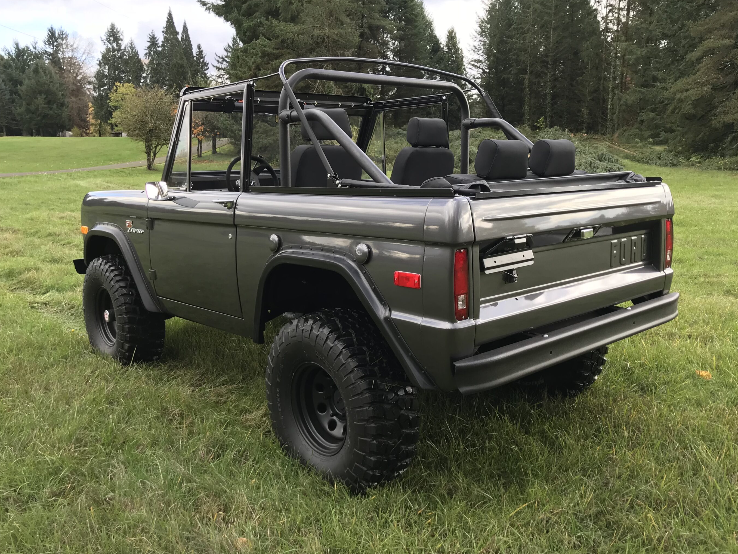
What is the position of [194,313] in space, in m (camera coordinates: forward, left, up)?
(3.55, 1.06, -0.22)

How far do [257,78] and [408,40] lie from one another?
33.9 m

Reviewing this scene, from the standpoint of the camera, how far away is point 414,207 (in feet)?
7.26

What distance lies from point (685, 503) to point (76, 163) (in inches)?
1550

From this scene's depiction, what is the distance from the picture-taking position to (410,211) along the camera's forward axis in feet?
7.26

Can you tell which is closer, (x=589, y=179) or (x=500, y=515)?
(x=500, y=515)

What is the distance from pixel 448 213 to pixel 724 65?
28261 millimetres

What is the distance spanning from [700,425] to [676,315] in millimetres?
574

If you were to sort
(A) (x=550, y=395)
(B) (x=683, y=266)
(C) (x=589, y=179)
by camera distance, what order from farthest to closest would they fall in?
(B) (x=683, y=266) → (A) (x=550, y=395) → (C) (x=589, y=179)

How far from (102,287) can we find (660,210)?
3687 mm

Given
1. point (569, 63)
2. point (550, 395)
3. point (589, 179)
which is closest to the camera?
point (589, 179)

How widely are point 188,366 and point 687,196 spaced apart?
46.0 feet

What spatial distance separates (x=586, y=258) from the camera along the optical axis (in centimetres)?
271

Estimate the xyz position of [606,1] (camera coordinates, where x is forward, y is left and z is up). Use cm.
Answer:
(3623, -1516, 1755)

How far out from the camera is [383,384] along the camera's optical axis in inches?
94.5

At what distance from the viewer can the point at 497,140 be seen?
2862 millimetres

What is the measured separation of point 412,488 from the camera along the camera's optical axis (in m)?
2.59

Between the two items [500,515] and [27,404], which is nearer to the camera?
[500,515]

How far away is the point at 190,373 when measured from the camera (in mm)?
4041

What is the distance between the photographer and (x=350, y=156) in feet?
11.1

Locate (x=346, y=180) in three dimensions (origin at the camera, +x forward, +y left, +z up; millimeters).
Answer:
(2918, 111, 486)

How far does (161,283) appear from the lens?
3.72 m

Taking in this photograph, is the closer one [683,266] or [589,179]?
[589,179]
